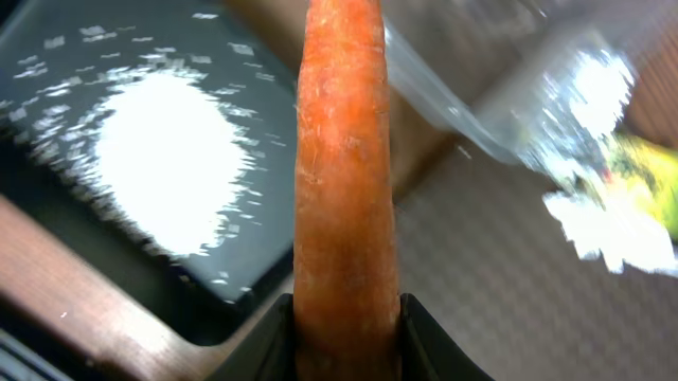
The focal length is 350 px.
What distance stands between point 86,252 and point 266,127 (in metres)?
0.155

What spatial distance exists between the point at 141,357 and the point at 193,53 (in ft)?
0.822

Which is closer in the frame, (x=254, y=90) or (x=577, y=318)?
(x=254, y=90)

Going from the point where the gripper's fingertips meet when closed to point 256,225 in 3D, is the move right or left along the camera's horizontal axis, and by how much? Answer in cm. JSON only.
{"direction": "left", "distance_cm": 6.5}

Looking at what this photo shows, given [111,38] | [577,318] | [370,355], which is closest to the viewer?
[370,355]

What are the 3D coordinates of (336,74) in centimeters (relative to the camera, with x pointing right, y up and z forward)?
(-0.1, 3.0, 8.8)

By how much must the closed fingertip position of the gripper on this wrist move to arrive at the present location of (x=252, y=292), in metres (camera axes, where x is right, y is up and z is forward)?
(-0.070, -0.047, 0.179)

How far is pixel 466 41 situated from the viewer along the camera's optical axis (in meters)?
0.249

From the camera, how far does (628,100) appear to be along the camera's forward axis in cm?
26.4

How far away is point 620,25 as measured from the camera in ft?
0.833

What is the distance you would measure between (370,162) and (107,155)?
24.7cm

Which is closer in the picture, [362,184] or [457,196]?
[362,184]

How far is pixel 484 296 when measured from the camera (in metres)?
0.289

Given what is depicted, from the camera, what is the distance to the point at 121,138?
250 mm

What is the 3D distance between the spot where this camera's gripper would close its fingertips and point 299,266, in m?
0.022

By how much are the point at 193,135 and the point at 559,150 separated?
0.878 feet

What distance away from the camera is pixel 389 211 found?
0.086 metres

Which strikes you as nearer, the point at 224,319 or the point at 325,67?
the point at 325,67

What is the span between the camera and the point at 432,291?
0.286m

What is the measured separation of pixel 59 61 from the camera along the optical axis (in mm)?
241

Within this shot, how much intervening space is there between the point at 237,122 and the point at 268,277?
0.401 feet

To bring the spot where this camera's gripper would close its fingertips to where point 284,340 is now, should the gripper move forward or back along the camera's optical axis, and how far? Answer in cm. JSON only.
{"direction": "back", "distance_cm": 2.2}

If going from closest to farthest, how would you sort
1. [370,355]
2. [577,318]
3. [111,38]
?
[370,355] < [111,38] < [577,318]

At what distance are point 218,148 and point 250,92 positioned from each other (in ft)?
0.156

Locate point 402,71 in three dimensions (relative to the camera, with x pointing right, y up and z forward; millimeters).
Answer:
(44, 88, 251)

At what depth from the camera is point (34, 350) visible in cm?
26.3

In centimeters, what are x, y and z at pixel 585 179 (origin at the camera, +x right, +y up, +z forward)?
(18.0, 0.9, 25.2)
